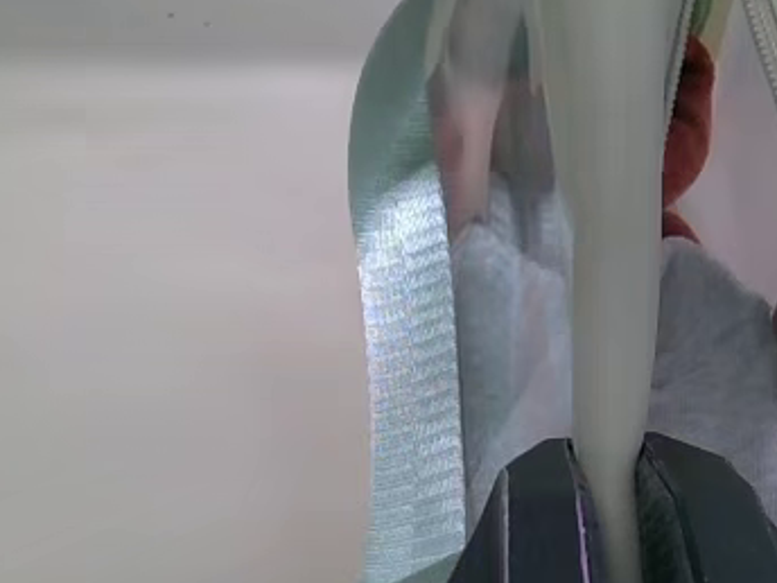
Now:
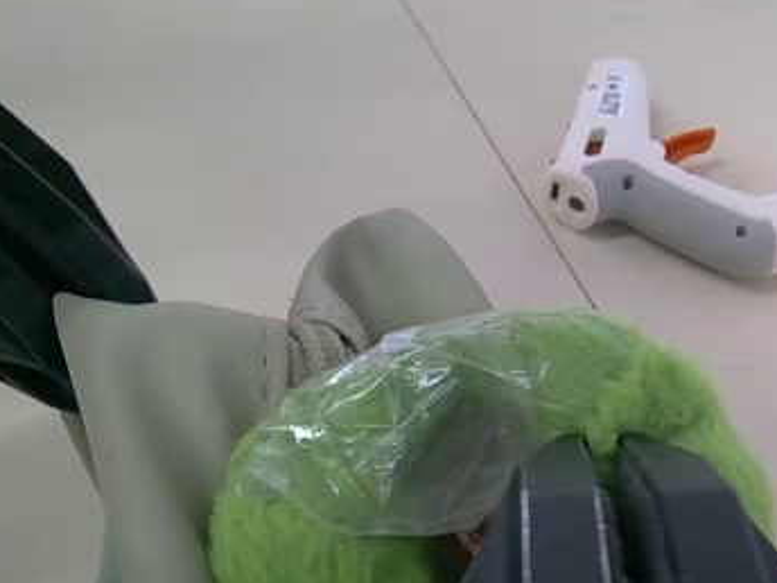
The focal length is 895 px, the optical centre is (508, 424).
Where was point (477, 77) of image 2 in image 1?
out of view
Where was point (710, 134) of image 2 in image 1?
out of view
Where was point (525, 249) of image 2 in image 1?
hidden
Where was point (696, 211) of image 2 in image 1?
out of view
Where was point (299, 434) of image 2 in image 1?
out of view
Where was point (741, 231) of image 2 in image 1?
out of view
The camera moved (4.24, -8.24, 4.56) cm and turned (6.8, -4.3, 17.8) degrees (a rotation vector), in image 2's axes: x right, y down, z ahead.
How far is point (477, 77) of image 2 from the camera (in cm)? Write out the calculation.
Same point in image 1: out of view, so can't triangulate
Depth ≈ 46.9 cm
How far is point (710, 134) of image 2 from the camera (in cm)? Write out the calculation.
Same point in image 1: out of view, so can't triangulate
Depth ≈ 43.6 cm
